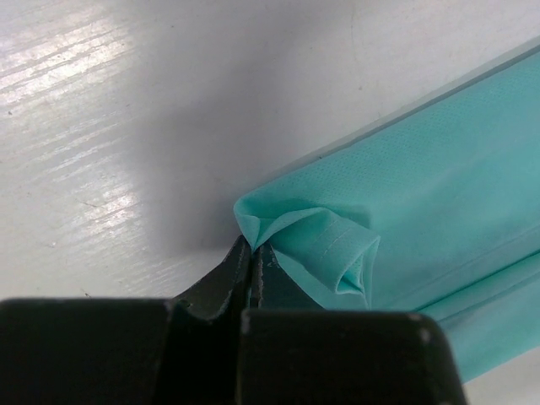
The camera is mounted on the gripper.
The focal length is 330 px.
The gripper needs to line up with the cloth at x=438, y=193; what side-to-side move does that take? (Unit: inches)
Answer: 3.5 inches right to line up with the cloth at x=438, y=193.
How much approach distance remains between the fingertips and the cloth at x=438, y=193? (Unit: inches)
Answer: Around 1.1 inches forward.
